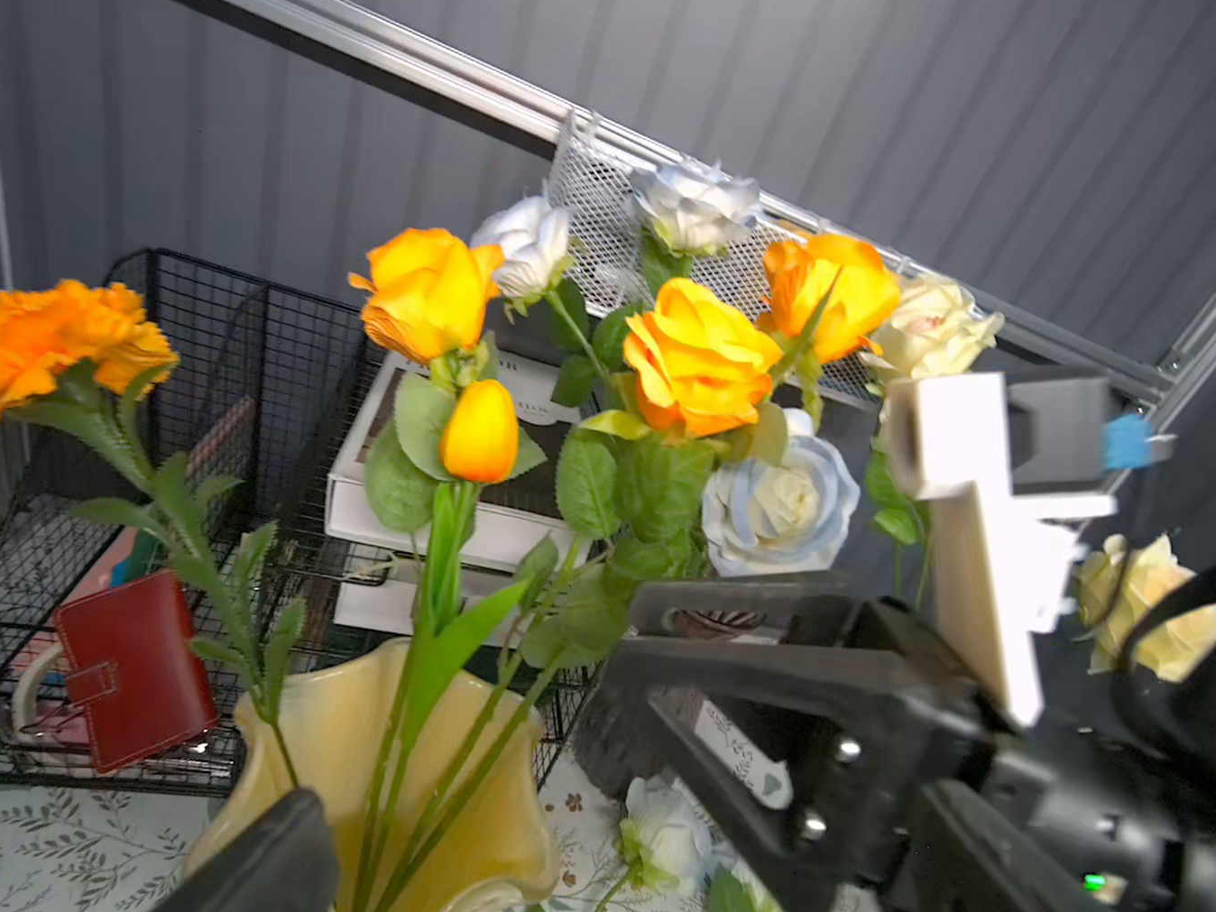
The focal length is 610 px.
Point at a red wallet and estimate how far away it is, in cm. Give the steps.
Pixel: (136, 673)
Opposite edges: (107, 586), (161, 752)
Span in the image = √((161 − 107)² + (752 − 586)²) = 175 px
Physical span ≈ 10.7 cm
Depth = focal length × physical span / span in the image = 610 × 10.7 / 175 = 37.3 cm
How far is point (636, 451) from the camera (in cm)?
26.5
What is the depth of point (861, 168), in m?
0.56
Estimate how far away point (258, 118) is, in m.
0.49
